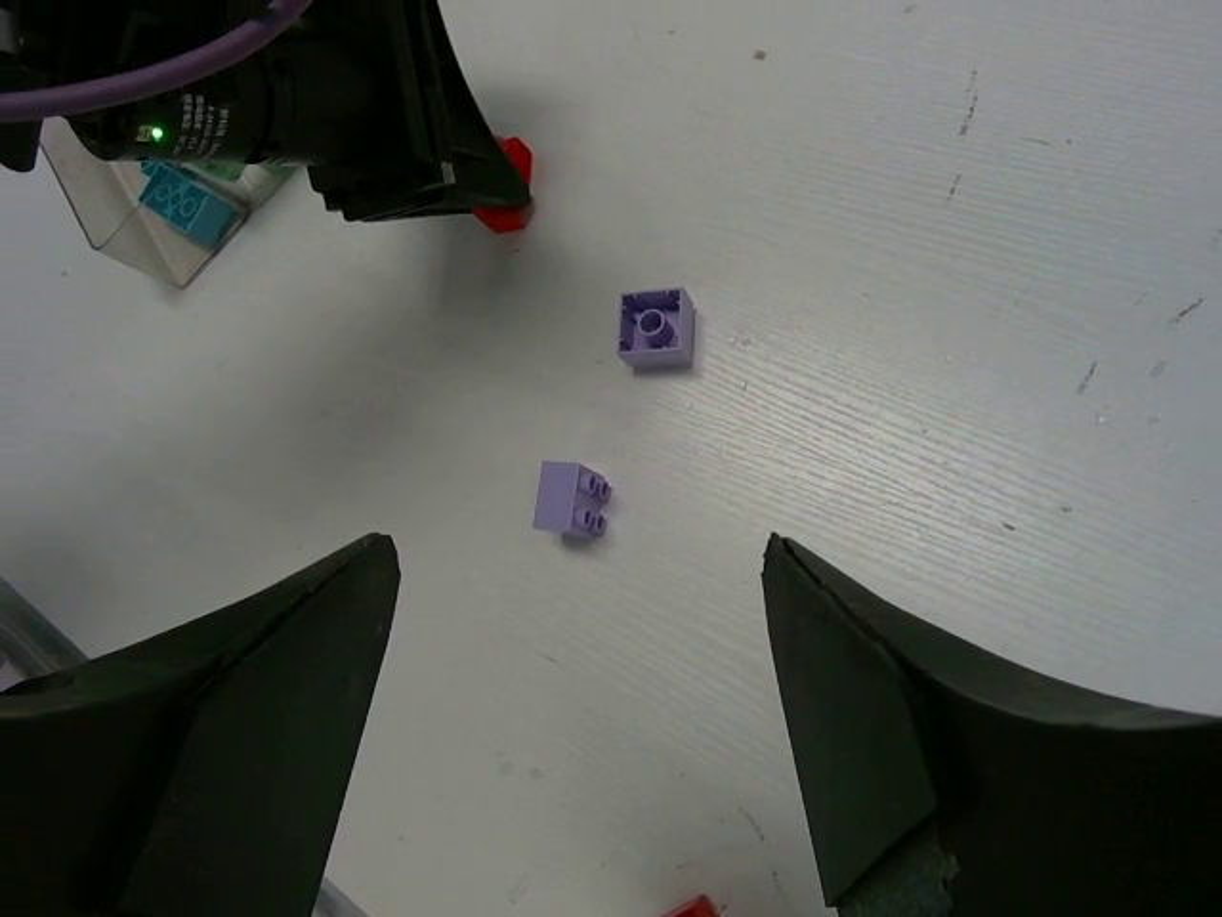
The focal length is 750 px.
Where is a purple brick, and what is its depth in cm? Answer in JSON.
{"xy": [569, 501], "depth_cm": 33.9}
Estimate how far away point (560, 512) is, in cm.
34.0
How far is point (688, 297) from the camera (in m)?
0.355
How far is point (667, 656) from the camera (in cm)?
34.0
